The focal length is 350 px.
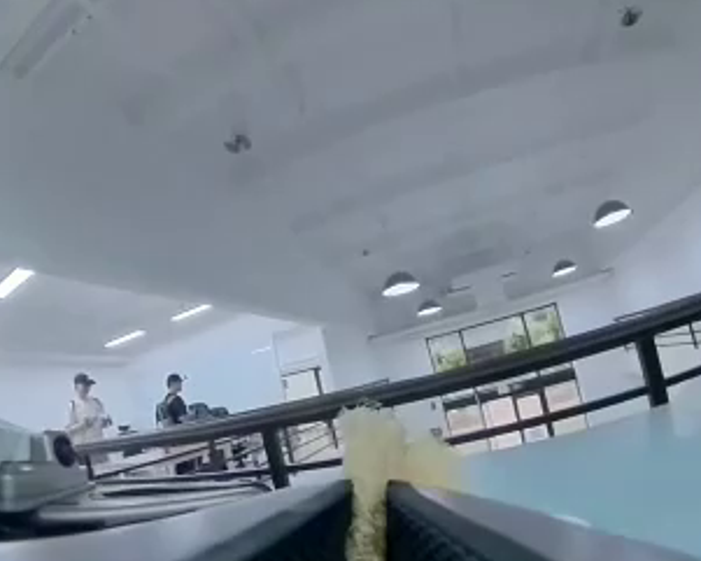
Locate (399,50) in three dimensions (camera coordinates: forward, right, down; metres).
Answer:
(2.858, 0.417, -2.082)

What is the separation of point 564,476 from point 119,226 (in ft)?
10.715

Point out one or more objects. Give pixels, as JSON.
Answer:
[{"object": "sponge", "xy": [371, 443]}]

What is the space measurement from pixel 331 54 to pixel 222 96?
1.031 meters

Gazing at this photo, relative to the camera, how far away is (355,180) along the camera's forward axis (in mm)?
4710

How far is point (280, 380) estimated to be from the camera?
5581 mm

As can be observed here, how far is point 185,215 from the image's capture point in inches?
134.80

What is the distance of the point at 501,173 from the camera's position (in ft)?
16.130

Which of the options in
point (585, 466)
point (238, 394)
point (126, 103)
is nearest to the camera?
point (585, 466)

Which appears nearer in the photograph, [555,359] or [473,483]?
[473,483]

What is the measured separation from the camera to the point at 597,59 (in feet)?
10.057

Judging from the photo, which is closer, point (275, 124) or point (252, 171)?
point (275, 124)

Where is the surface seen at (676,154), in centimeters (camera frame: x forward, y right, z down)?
(357.3, 439.2, -181.5)

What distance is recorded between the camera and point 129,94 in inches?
99.38

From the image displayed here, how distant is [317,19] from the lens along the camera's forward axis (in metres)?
2.429

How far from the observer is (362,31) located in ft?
8.559

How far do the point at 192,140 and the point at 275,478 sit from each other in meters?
3.288

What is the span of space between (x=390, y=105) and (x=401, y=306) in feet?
13.213
